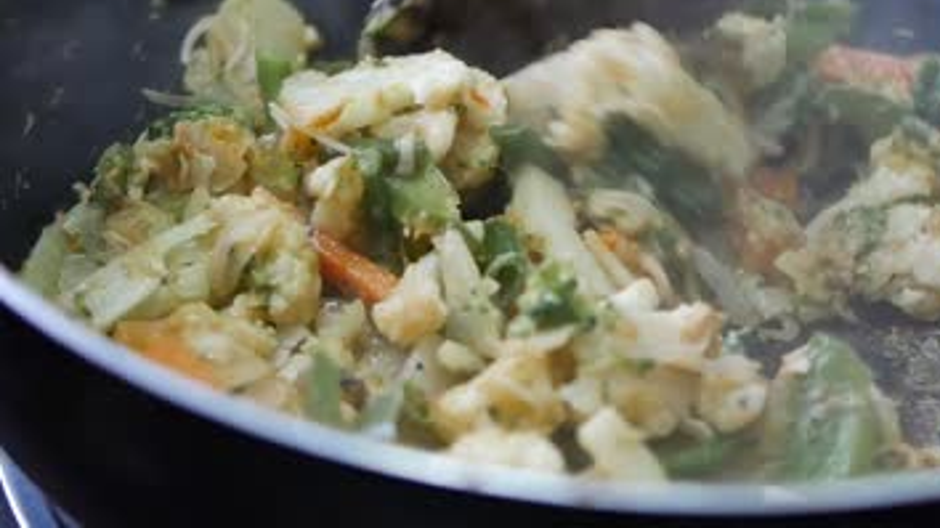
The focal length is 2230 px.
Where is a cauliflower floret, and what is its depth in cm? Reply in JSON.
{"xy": [627, 94], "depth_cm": 43.6}
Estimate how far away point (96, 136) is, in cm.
45.1
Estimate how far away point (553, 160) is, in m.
0.43
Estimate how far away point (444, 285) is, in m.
0.40
